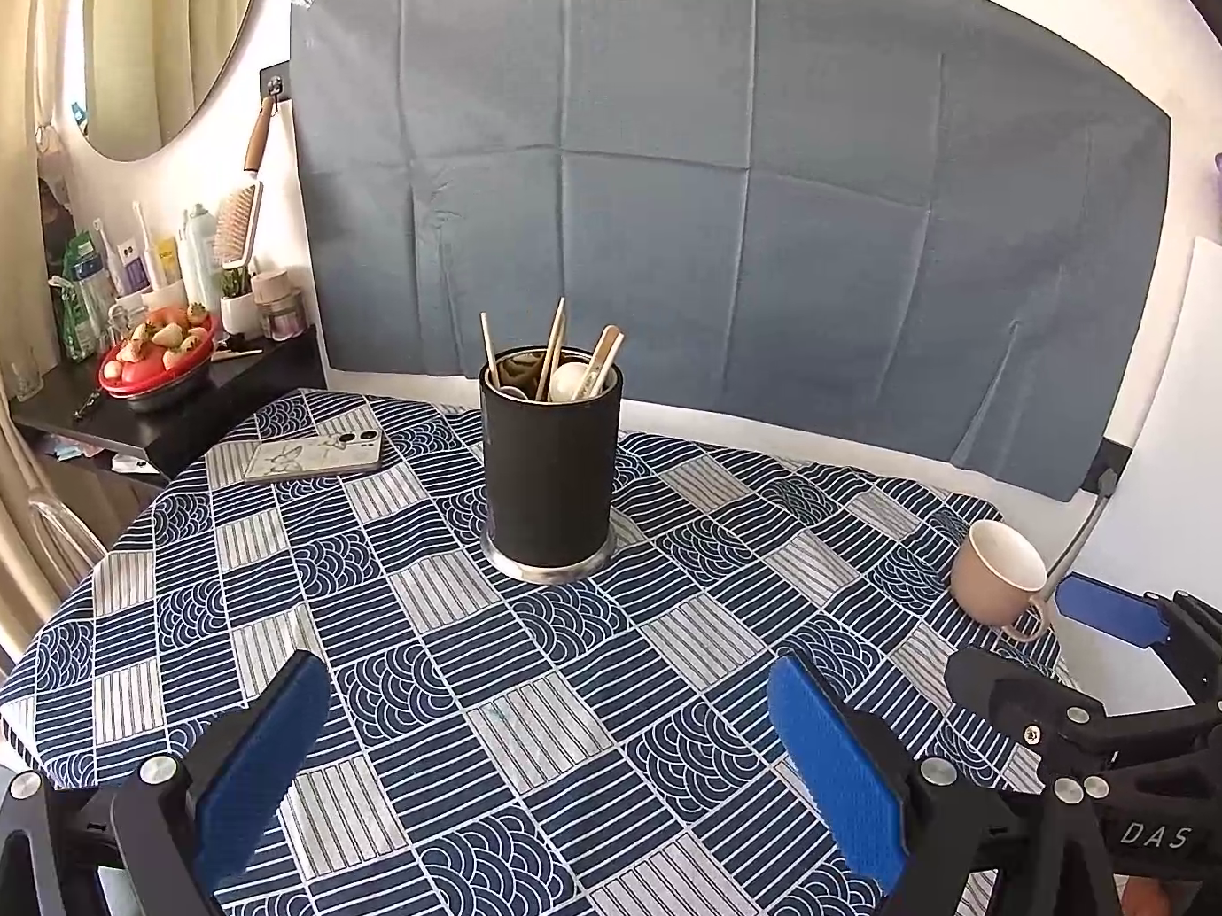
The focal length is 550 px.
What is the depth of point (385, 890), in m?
0.247
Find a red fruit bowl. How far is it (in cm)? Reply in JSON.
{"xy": [156, 360], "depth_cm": 52.3}
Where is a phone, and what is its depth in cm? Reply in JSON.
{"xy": [318, 458], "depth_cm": 57.4}
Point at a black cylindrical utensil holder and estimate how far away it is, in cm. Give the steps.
Location: (550, 469)
Endpoints: (486, 474), (614, 475)
Size in the image = √((614 − 486)² + (475 − 474)²) = 128 px
True size ≈ 9.8 cm
Depth = focal length × true size / size in the image = 550 × 9.8 / 128 = 42.1 cm
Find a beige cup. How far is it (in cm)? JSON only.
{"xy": [998, 578], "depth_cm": 35.1}
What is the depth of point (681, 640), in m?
0.402
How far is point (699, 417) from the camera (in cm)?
66.2
